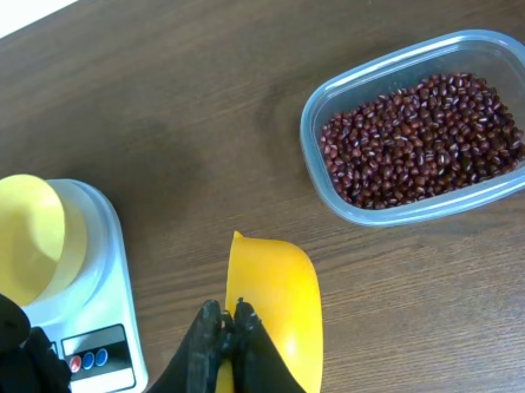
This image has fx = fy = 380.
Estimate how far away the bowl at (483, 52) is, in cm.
27.0
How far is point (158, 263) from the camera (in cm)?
37.1
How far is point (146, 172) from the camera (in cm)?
40.4
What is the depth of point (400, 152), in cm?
28.5
